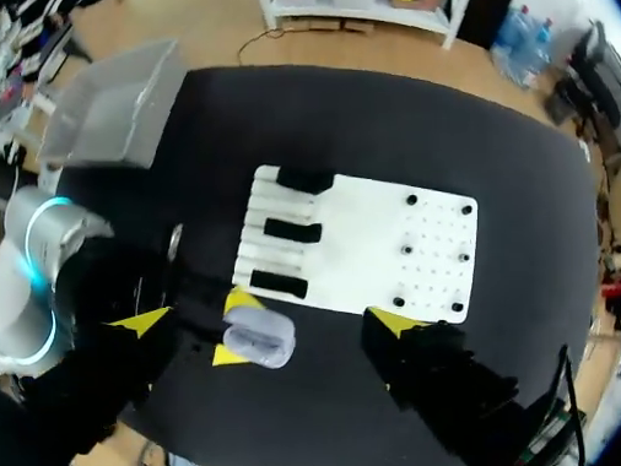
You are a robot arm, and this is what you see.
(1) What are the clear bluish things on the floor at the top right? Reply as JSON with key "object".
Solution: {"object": "plastic bottles"}
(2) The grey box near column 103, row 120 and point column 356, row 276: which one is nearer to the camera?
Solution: point column 356, row 276
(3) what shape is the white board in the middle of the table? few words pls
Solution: flat rectangle, rounded corners
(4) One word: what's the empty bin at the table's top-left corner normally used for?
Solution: storage
